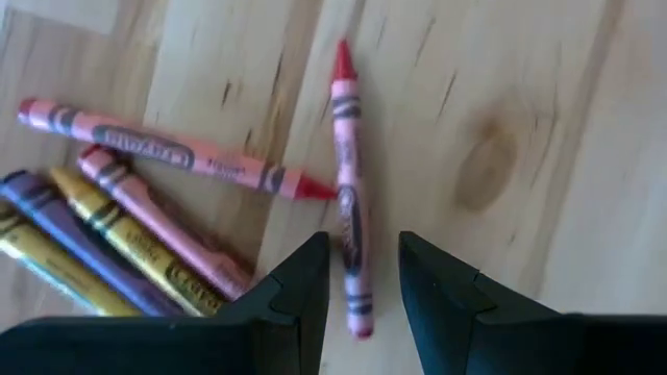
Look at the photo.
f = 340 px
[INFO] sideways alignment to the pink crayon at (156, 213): Left 6.4 cm.
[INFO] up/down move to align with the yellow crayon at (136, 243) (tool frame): Up 0.6 cm.
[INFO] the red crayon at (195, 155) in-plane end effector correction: Left 5.2 cm, up 3.0 cm.
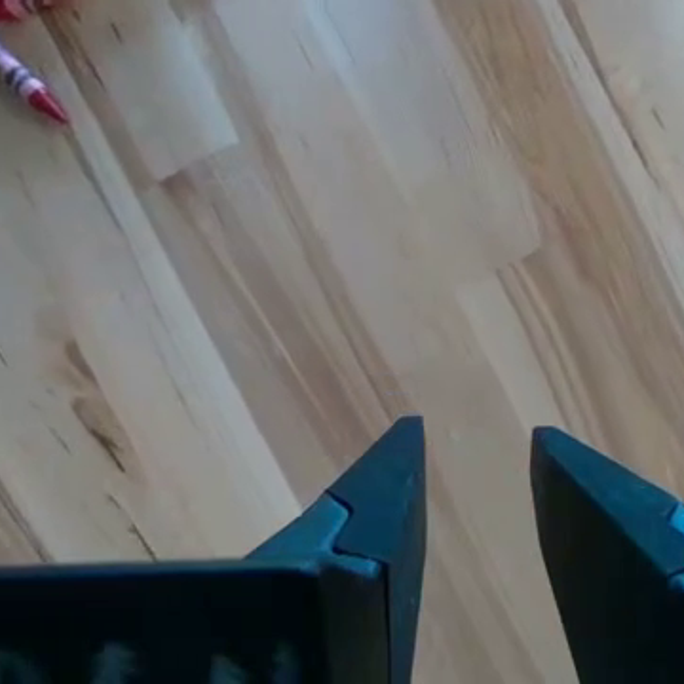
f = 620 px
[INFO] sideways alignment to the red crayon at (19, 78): Left 16.0 cm.
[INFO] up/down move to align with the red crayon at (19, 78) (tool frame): Up 6.8 cm.
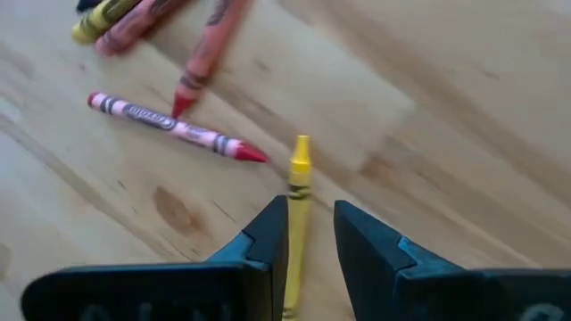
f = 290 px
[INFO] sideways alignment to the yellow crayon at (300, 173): Left 0.7 cm.
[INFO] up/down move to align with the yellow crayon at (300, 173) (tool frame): Up 0.8 cm.
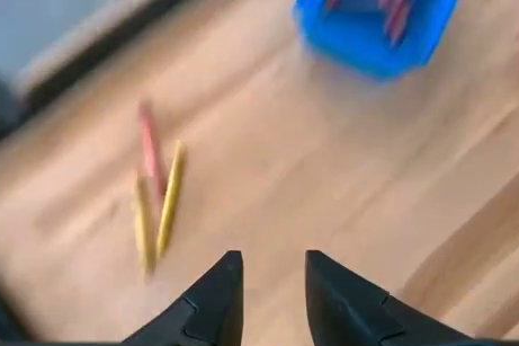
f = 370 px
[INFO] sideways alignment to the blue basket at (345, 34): Right 7.0 cm.
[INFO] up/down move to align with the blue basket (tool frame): Up 8.5 cm.
